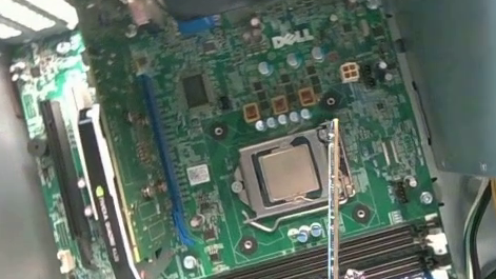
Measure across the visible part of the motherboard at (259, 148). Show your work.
Physical span ~ 24.9 cm
Endpoints: (41, 181), (419, 125)
Apparent span = sqrt((419 - 41)**2 + (181 - 125)**2) = 382 px
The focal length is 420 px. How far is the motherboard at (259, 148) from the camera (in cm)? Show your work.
Depth = focal length * physical span / apparent span = 420 * 24.9 / 382 = 27.4 cm
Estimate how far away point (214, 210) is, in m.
0.269
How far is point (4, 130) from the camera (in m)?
0.254
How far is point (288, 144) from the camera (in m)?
0.267
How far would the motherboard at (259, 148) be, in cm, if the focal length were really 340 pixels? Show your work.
Depth = focal length * physical span / apparent span = 340 * 24.9 / 382 = 22.2 cm
